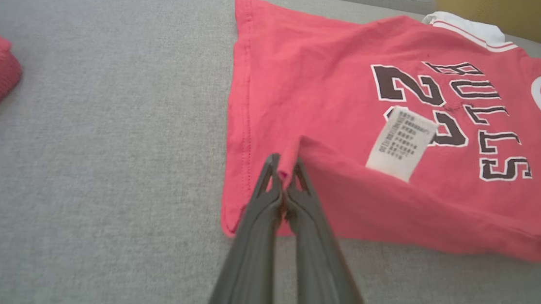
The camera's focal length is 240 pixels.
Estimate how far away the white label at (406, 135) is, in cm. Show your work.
Real span ~ 3.3 cm
Edges: (387, 173), (417, 114)
Span in the image = sqrt((417 - 387)**2 + (173 - 114)**2) = 66 px
Depth = focal length * real span / span in the image = 240 * 3.3 / 66 = 12.0 cm
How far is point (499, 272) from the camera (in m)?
0.17
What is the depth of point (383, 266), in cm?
15.7
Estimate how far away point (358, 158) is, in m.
0.19
